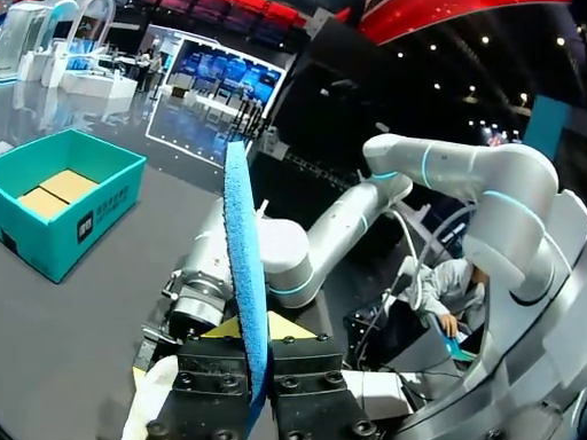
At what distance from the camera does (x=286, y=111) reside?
85.78 inches

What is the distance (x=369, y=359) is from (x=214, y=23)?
23.245ft

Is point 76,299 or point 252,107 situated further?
point 252,107

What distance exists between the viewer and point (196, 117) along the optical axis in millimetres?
4558

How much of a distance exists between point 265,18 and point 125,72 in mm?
3621

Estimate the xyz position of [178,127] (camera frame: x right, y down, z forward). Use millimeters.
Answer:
(-2059, -1704, 3838)

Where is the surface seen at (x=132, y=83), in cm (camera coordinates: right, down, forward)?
(-328.2, -293.5, 365.5)

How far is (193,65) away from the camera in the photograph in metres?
4.845

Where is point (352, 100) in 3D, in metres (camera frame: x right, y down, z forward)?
(0.601, -1.171, 2.136)

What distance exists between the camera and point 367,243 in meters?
2.694

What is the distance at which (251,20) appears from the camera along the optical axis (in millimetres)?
4503

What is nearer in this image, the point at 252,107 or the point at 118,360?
the point at 118,360

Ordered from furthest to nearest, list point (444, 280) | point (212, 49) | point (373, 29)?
point (212, 49) > point (373, 29) > point (444, 280)

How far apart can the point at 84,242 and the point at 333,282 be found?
6.870ft

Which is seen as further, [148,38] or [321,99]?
[148,38]

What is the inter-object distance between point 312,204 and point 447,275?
4.899 ft

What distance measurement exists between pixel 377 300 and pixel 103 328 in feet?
5.863

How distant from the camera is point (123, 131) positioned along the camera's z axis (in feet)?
9.157

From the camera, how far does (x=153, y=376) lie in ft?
0.685

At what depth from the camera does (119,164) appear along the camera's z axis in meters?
0.526

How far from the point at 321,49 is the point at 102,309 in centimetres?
230.3

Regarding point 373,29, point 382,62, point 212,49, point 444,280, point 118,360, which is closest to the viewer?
point 118,360

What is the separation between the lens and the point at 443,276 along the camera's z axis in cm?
118.7
